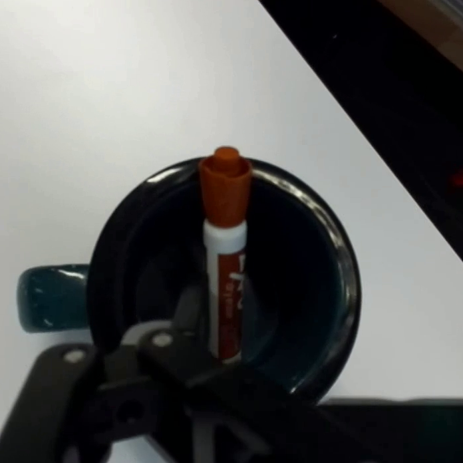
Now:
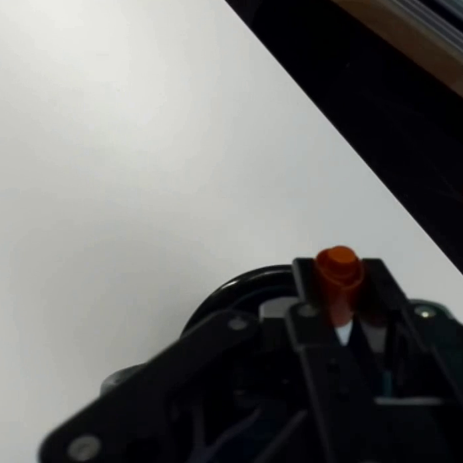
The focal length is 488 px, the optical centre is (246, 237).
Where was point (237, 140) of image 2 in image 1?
[210, 75]
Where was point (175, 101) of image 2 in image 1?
[147, 28]
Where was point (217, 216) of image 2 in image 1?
[183, 151]
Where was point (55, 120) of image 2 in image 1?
[15, 35]
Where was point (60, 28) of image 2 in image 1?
out of view
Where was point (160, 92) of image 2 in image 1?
[131, 17]
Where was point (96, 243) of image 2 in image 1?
[49, 168]
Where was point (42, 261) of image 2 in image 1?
out of view
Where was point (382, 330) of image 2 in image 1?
on the gripper
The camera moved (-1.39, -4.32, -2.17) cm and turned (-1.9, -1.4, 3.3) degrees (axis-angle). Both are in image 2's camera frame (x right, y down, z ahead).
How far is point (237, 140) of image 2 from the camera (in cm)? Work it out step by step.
In image 1: (210, 75)
Lens distortion: small
Corrected for the turn = (210, 75) rotated by (1.9, 1.4, -3.3) degrees = (212, 59)
Disparity in y = 59 - 140 = -81 px
Pixels from centre = 59 - 237 = -178 px
Depth = (focal length * move down - pixels from centre * move ahead) / disparity = (488 * (-4.32) - (-178) * (-2.17)) / (-81) = (-2108.16 - 386.26) / (-81) = -2494.42 / (-81) = 30.8 cm
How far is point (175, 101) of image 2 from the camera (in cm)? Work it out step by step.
In image 1: (147, 28)
Lens distortion: small
Corrected for the turn = (147, 28) rotated by (1.9, 1.4, -3.3) degrees = (146, 15)
Disparity in y = 15 - 101 = -86 px
Pixels from centre = 15 - 237 = -222 px
Depth = (focal length * move down - pixels from centre * move ahead) / disparity = (488 * (-4.32) - (-222) * (-2.17)) / (-86) = (-2108.16 - 481.74) / (-86) = -2589.9 / (-86) = 30.1 cm
